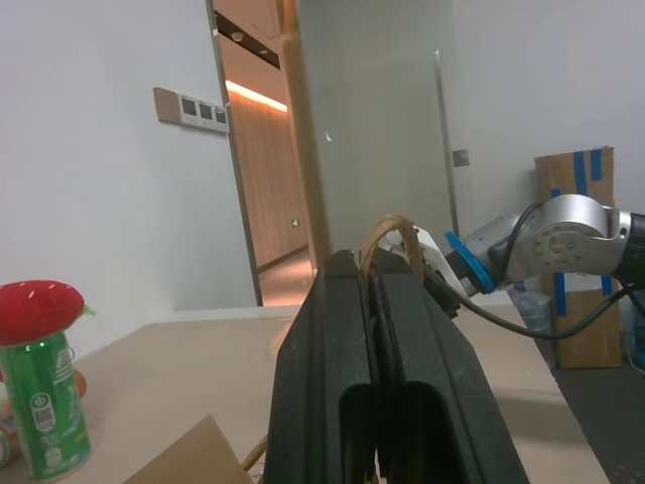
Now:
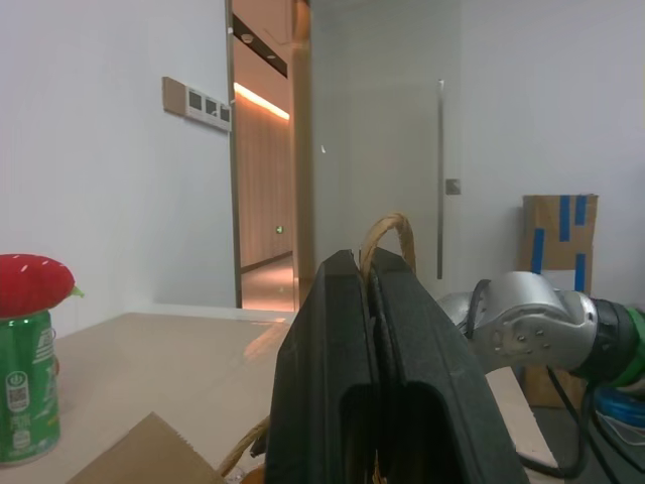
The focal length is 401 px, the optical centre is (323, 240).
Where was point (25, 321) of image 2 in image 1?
[41, 344]
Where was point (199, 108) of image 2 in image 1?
[193, 114]
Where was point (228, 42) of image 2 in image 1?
[214, 44]
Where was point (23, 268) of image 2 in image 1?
[30, 294]
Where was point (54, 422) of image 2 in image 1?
[83, 438]
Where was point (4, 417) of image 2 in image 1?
[34, 438]
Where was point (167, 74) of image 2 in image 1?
[157, 85]
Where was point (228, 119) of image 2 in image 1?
[224, 121]
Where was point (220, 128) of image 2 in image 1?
[217, 131]
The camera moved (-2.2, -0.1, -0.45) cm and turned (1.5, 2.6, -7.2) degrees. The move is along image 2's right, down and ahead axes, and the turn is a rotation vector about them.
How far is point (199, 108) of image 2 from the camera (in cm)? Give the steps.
In image 1: (193, 114)
Lens distortion: small
With the camera's turn undone = (193, 114) rotated by (-1.5, -2.6, 7.2) degrees = (190, 107)
Parallax in x = 190 - 199 = -9 px, too small to triangulate
Estimated depth: about 111.3 cm
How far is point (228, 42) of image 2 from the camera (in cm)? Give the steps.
In image 1: (214, 44)
Lens distortion: small
With the camera's turn undone = (214, 44) rotated by (-1.5, -2.6, 7.2) degrees = (221, 41)
Parallax in x = 221 - 228 = -7 px, too small to triangulate
Estimated depth: about 124.9 cm
